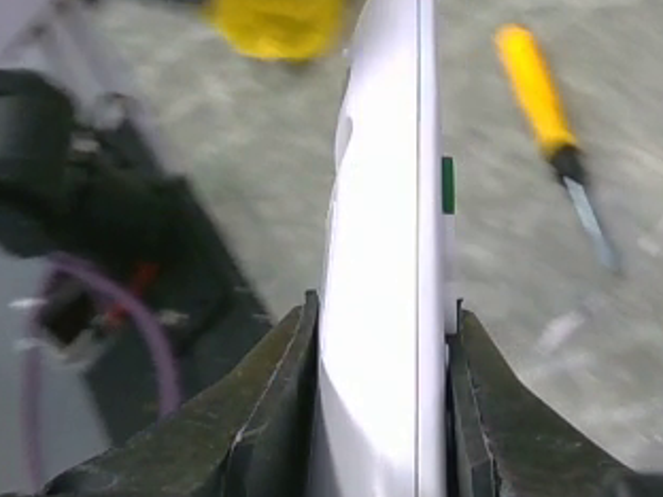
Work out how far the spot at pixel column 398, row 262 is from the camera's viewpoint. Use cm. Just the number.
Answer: 12.3
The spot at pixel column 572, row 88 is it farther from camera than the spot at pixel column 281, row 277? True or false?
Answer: False.
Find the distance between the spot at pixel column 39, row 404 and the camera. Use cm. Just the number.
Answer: 56.1
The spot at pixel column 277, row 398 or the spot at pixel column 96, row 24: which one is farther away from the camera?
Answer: spot at pixel column 96, row 24
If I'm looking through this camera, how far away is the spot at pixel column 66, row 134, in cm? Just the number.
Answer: 47.4
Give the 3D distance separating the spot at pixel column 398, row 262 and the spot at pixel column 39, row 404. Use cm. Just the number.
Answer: 49.0
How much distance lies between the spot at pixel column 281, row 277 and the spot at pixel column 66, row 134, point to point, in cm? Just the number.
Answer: 14.2
